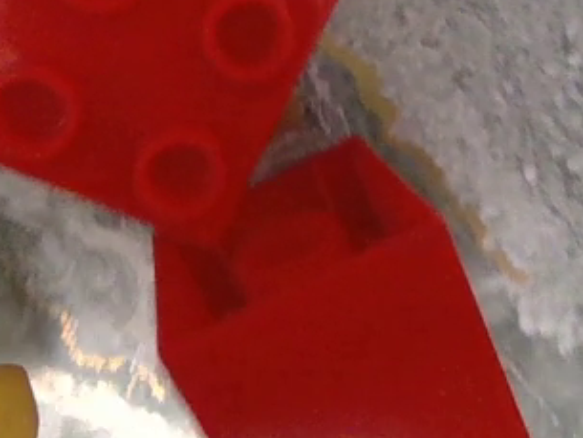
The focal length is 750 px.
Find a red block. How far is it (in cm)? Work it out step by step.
Pixel: (327, 350)
Opposite edges: (206, 434), (475, 300)
Apparent span = sqrt((475 - 206)^2 + (434 - 300)^2) = 301 px
Actual span: about 3.1 cm
Depth = focal length * actual span / apparent span = 750 * 3.1 / 301 = 7.7 cm
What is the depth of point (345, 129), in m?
0.10
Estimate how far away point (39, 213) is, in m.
0.10
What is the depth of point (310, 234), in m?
0.08
